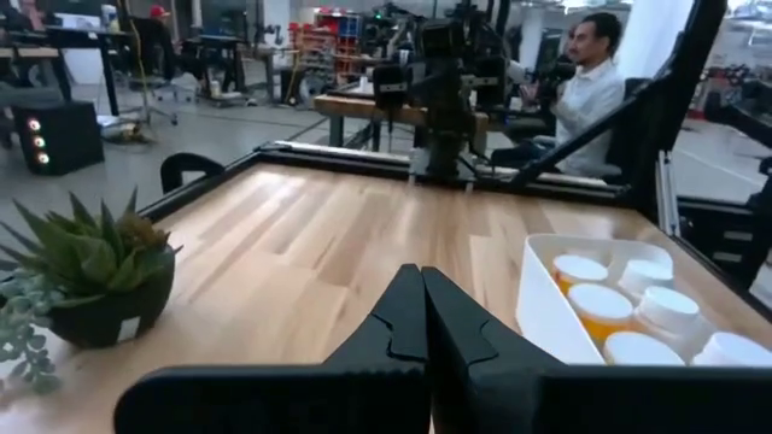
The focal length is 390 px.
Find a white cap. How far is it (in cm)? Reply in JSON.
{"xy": [631, 349], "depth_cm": 26.0}
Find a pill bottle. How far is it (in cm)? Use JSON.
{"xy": [601, 306], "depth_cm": 29.8}
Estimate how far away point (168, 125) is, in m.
4.023
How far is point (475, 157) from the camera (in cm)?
79.8
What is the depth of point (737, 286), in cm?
48.2
